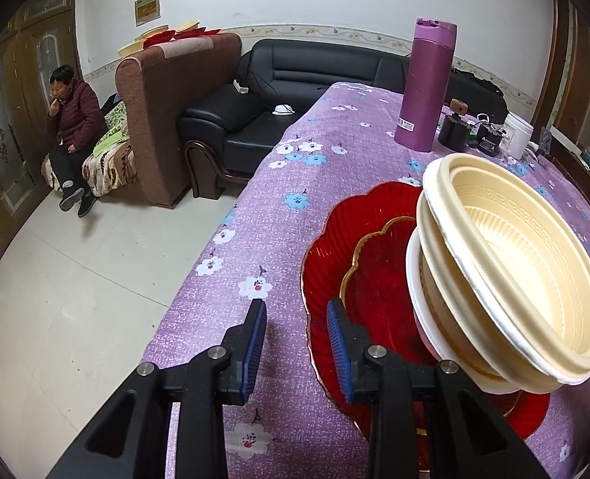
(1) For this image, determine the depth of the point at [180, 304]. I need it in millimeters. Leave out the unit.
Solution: 149
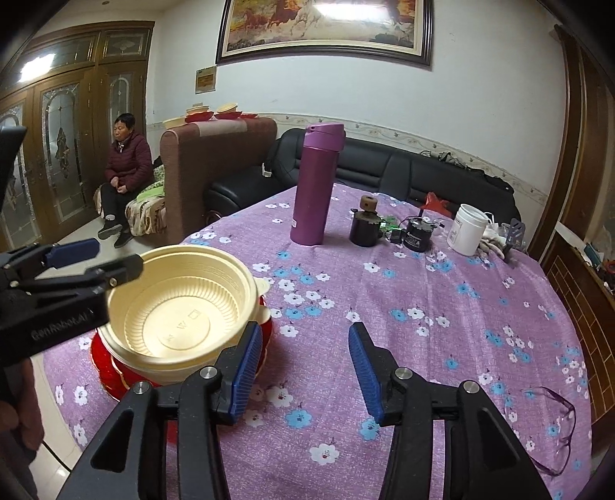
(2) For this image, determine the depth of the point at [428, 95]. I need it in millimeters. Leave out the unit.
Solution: 1178
